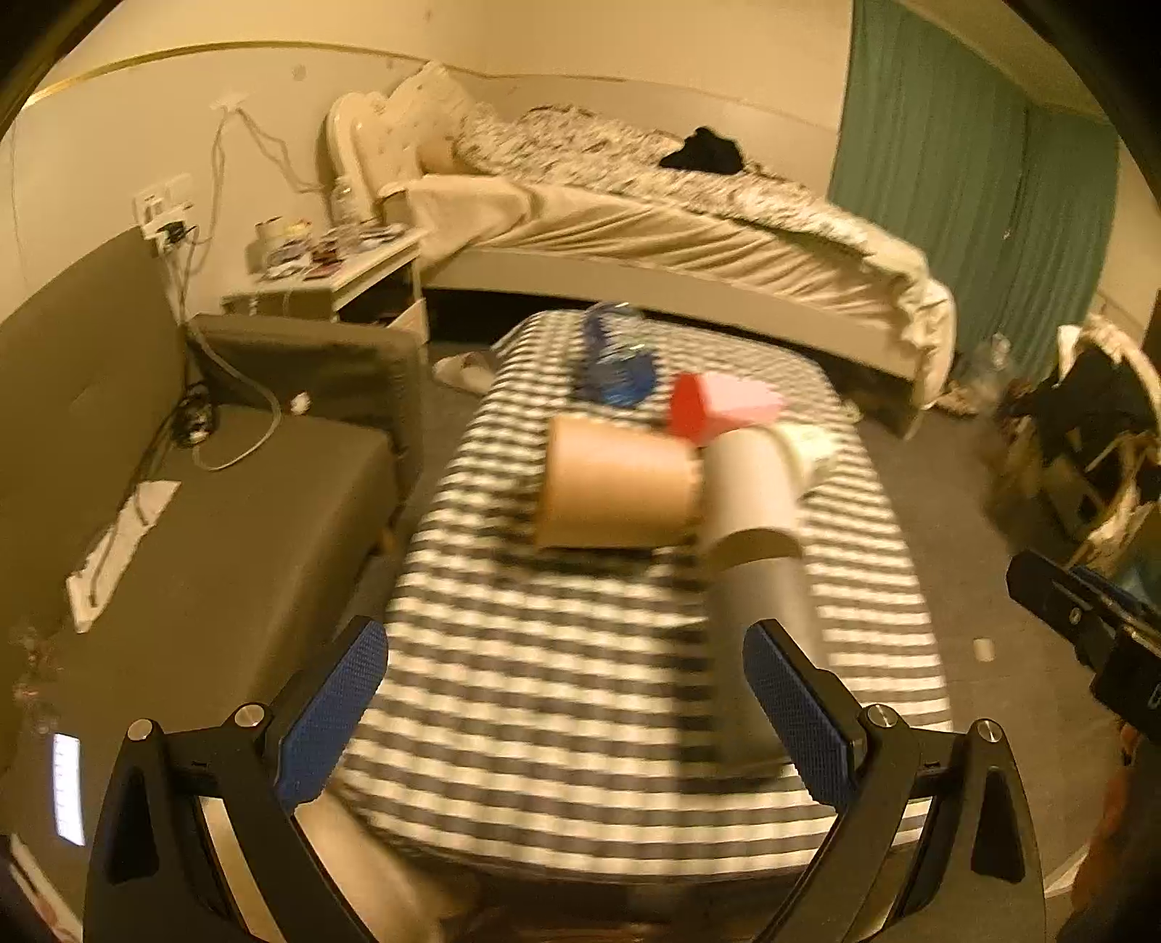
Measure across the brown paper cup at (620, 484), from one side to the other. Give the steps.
Real size ≈ 7.1 cm
Opposite edges: (611, 547), (628, 429)
Apparent size = sqrt((628 - 611)^2 + (547 - 429)^2) = 119 px
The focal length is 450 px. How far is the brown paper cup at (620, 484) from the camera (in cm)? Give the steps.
Distance from the camera = focal length * real size / apparent size = 450 * 7.1 / 119 = 26.8 cm
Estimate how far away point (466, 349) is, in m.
1.454
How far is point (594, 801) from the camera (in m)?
0.186
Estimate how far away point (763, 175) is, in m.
1.415
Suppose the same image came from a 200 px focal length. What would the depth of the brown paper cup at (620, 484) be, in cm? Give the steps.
Distance from the camera = focal length * real size / apparent size = 200 * 7.1 / 119 = 11.9 cm
